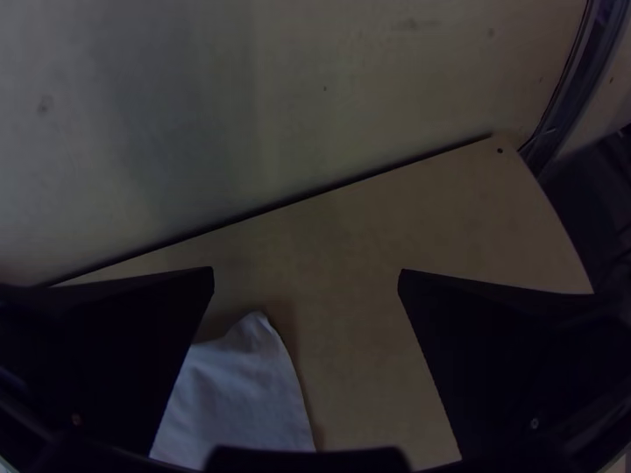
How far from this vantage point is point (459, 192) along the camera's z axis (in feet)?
0.854

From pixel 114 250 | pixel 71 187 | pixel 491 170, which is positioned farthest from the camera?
pixel 114 250

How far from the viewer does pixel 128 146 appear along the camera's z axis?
0.184 meters

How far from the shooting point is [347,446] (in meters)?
0.194

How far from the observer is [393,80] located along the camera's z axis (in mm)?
199

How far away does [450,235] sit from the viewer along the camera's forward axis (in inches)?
9.71

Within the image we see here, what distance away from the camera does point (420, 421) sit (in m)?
0.193

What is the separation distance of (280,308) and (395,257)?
0.345 feet

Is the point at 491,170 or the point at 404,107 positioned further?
the point at 491,170

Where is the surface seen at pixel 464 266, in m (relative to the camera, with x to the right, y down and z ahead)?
(0.126, 0.029, 0.235)

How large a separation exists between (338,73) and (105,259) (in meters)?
0.327

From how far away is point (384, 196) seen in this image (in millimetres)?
270

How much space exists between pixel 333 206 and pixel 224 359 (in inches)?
6.42

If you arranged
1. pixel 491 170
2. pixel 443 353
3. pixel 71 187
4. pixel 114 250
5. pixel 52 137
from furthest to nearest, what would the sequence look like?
pixel 114 250
pixel 491 170
pixel 71 187
pixel 52 137
pixel 443 353

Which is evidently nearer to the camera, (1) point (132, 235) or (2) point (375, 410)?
(2) point (375, 410)

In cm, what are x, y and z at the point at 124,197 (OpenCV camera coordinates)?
(-16.9, -3.0, 22.6)

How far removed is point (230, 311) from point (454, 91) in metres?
0.275

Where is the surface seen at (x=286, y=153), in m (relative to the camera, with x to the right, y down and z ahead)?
(-0.024, -0.068, 0.240)

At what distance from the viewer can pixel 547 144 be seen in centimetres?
34.8

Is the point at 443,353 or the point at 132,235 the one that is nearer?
the point at 443,353

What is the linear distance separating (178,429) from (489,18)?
424mm

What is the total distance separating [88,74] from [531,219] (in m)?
0.376

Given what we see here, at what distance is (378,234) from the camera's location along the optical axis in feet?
0.846
